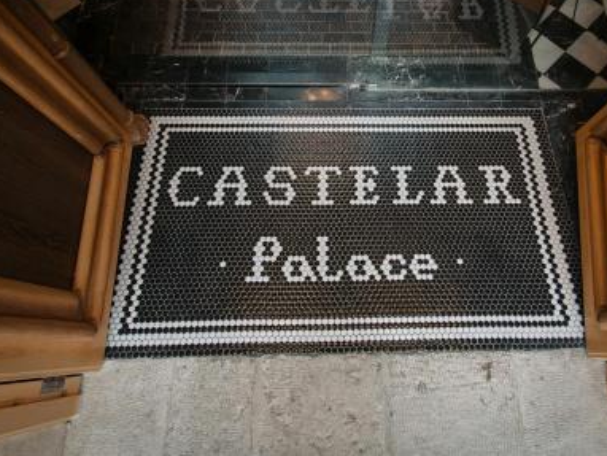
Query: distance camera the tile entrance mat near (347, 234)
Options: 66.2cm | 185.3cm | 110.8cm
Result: 185.3cm
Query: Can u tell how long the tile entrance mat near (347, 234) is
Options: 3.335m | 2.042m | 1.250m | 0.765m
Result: 1.250m
